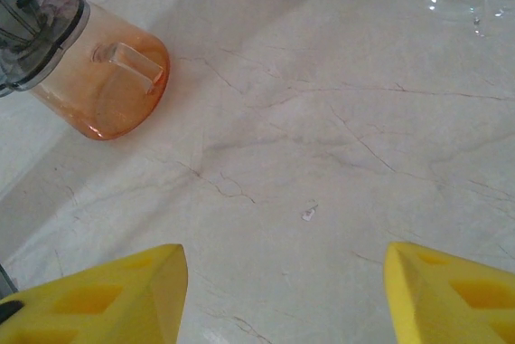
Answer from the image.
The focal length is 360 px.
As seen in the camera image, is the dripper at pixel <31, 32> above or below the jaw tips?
above
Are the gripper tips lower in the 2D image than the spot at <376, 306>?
no
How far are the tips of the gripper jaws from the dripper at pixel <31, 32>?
23.1 cm
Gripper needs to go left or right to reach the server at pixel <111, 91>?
left
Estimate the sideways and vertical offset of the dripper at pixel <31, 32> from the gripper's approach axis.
16.2 cm left / 2.8 cm up
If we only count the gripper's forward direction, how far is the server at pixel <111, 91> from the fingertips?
17.2 cm
